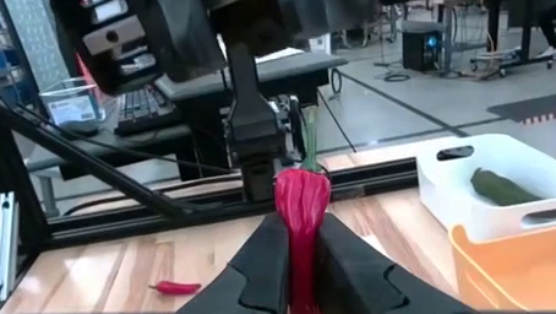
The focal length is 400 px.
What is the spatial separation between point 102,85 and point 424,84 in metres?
4.860

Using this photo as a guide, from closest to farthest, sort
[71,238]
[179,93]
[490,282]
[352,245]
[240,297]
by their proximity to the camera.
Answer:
[240,297], [352,245], [490,282], [71,238], [179,93]

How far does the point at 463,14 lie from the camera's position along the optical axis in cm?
540.3

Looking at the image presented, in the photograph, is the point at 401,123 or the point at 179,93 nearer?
the point at 179,93

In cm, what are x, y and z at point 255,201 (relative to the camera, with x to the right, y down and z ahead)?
(-3.7, 7.1, 63.2)

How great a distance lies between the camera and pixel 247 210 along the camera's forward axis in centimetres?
63.0

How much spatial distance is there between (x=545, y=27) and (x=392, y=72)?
5.889 ft

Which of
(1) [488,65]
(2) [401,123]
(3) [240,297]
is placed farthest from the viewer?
(1) [488,65]

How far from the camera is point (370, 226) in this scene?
22.26 inches

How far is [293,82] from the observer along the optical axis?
3.341 feet

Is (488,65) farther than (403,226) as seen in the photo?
Yes

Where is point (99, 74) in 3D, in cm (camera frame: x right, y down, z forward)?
(-9.0, -4.1, 19.6)

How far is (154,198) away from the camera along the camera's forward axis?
1.989ft

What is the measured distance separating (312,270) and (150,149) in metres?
0.862

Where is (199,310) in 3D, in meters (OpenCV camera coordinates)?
(-0.012, 0.023, 0.058)

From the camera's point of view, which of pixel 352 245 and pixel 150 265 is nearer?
pixel 352 245

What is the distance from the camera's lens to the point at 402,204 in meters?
0.608

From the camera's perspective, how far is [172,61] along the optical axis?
0.190 metres

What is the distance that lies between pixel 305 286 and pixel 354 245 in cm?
2.0

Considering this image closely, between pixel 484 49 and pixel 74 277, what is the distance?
5654 millimetres

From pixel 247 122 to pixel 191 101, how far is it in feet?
1.257

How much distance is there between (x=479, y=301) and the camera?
35.8 centimetres

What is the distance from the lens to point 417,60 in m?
5.194
